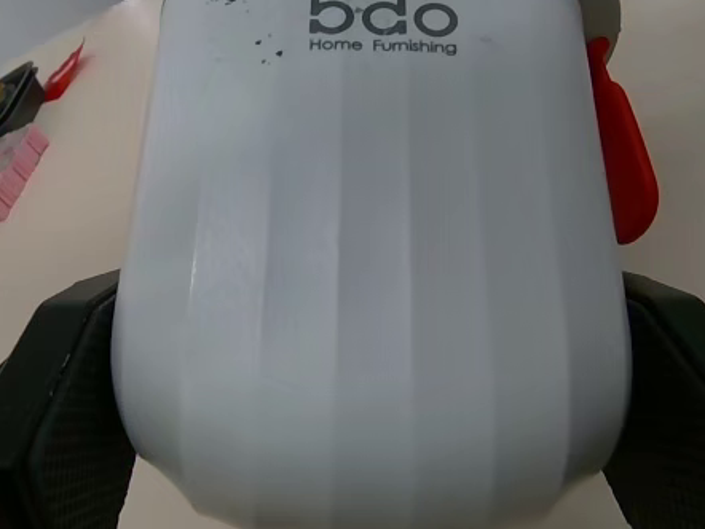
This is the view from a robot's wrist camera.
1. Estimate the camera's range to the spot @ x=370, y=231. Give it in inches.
~2.7 in
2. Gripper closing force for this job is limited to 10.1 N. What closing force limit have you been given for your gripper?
The closing force limit is 10.1 N.
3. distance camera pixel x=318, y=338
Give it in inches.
~2.6 in
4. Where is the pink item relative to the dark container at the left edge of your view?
The pink item is next to the dark container, just below it in the view.
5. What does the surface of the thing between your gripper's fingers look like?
It is smooth and glossy white with wide ridges or facets running along it.
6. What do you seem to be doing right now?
gripping a white container
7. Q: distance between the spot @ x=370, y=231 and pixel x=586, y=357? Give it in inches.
~1.0 in
